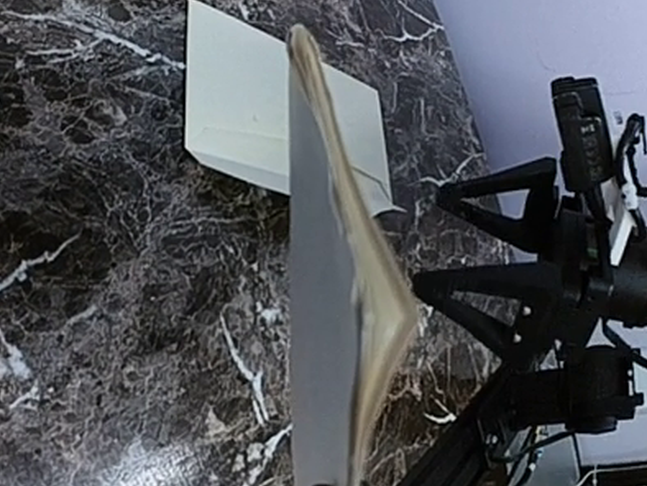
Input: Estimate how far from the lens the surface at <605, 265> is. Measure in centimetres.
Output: 26.3 cm from the camera.
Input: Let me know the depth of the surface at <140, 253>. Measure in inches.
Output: The depth is 11.1 in.
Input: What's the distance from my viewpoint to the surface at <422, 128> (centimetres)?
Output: I'd say 57.1 cm.
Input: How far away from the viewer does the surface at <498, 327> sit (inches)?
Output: It's roughly 11.6 in from the lens.
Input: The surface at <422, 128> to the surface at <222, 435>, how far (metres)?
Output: Straight line: 0.387 m.
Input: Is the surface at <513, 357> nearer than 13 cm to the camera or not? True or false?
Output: false
